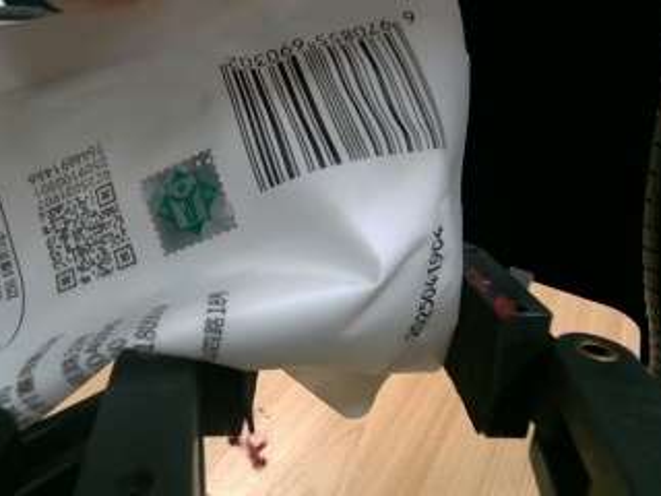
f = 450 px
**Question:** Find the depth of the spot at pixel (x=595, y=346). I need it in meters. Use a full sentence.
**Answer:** The spot at pixel (x=595, y=346) sits 0.071 meters from the camera.

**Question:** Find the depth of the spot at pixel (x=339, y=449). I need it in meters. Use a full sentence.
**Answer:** The spot at pixel (x=339, y=449) sits 0.241 meters from the camera.

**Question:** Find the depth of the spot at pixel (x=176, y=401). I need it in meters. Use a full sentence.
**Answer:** The spot at pixel (x=176, y=401) sits 0.057 meters from the camera.

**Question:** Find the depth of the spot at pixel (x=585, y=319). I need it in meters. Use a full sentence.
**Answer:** The spot at pixel (x=585, y=319) sits 0.366 meters from the camera.

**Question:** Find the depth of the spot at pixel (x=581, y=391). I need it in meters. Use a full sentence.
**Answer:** The spot at pixel (x=581, y=391) sits 0.063 meters from the camera.

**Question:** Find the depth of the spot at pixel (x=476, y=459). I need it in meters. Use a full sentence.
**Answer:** The spot at pixel (x=476, y=459) sits 0.244 meters from the camera.

